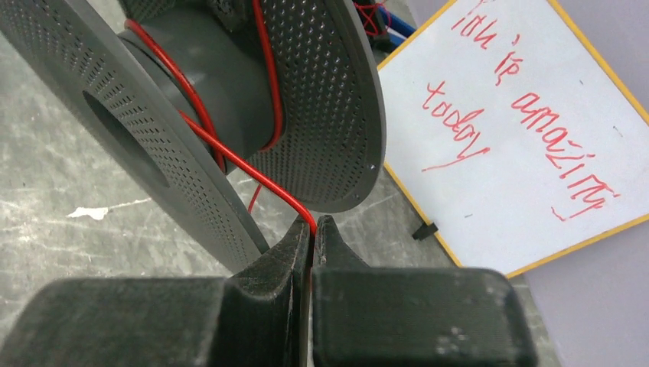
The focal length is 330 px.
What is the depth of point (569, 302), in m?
0.502
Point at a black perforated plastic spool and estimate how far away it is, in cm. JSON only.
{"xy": [208, 204], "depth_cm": 12.4}
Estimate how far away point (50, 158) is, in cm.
37.6
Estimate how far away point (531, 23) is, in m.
0.385
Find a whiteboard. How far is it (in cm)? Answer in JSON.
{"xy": [516, 151], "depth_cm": 42.2}
